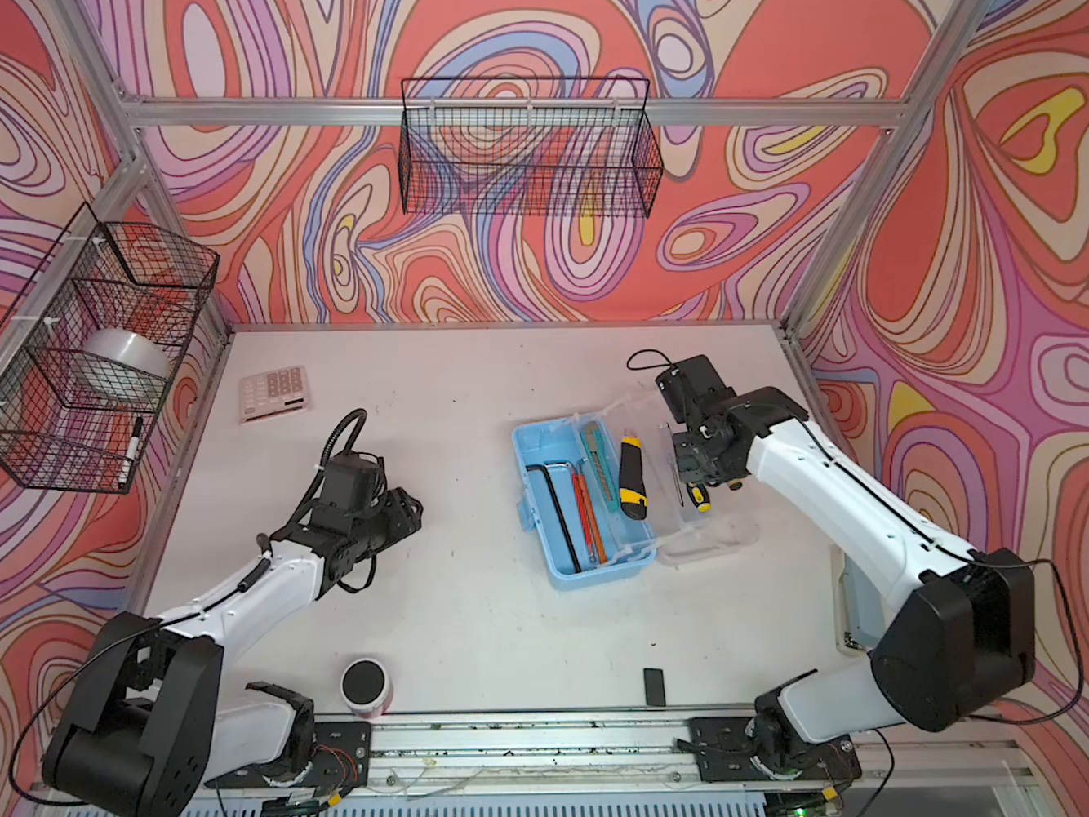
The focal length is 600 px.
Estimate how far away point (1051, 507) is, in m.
0.703
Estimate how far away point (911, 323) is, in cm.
93.6
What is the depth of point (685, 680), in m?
0.806
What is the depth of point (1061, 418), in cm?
69.1
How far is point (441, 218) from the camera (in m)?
1.097
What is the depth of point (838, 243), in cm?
110.7
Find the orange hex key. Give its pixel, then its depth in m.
(597, 535), 0.936 m
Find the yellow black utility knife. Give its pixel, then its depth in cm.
(633, 503), 88.6 cm
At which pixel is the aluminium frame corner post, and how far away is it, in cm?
(852, 234), 108.9 cm
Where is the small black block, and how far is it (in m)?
(655, 689), 0.795 m
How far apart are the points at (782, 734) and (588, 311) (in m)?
0.817
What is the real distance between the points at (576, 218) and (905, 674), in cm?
85.3
